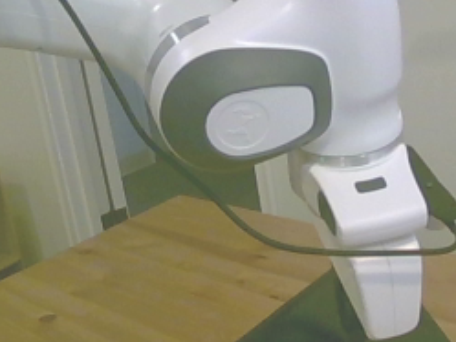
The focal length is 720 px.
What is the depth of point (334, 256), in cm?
56.8
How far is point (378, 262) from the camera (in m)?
0.481
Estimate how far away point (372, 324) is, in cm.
49.2
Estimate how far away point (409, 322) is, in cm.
49.9
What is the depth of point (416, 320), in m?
0.500
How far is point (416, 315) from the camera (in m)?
0.498
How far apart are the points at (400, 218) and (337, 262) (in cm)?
10.1
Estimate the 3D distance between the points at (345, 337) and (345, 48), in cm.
28.8
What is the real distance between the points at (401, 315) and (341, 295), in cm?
11.6
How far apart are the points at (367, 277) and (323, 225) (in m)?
0.113
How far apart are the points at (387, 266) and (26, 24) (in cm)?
29.2
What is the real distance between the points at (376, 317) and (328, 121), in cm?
13.9
